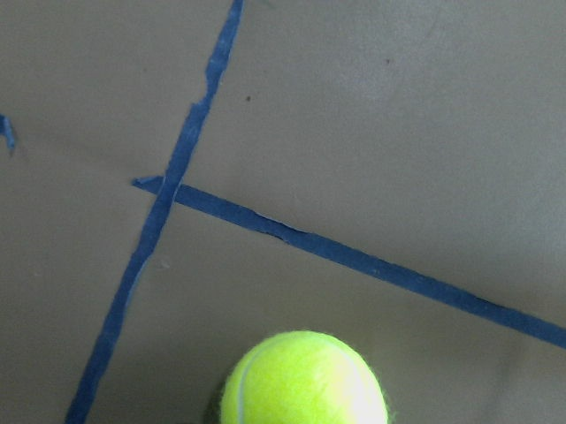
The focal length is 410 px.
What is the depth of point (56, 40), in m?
0.212
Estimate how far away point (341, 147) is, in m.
0.211
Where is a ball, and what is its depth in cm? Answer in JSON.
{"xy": [302, 377], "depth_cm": 15.1}
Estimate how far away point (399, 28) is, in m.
0.212
